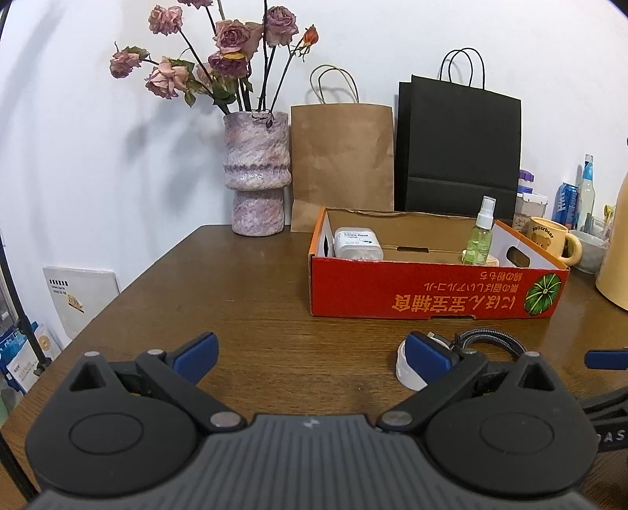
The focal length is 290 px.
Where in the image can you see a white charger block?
(408, 374)

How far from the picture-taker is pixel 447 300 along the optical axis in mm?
289

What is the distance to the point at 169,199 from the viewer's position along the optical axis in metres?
0.656

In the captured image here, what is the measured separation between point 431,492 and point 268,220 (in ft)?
1.788

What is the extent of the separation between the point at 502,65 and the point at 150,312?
0.861 metres

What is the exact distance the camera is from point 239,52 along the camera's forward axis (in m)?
0.355

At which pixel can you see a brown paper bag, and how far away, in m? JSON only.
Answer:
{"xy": [341, 156], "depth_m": 0.541}

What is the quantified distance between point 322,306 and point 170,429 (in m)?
0.260

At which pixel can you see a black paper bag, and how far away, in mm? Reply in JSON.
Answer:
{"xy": [459, 144], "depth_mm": 472}

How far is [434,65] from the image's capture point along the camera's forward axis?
1.650 feet

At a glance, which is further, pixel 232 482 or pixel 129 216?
pixel 129 216

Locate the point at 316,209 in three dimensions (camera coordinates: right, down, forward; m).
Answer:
(0.009, -0.105, 0.583)

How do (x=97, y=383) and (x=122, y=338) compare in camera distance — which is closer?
(x=97, y=383)

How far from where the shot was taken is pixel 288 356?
255mm

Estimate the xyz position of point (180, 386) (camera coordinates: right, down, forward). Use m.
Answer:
(-0.037, 0.035, 0.071)

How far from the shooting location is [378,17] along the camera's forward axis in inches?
18.35

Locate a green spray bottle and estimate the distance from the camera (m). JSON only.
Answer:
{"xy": [481, 235], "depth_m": 0.332}

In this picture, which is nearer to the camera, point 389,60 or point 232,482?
point 232,482

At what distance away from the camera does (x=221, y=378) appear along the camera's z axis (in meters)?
0.224

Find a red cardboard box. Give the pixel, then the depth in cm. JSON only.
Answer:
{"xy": [431, 290], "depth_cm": 28.6}

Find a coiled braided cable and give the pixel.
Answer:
[490,339]

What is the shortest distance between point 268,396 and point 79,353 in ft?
0.696

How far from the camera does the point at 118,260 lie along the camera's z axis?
2.403 feet
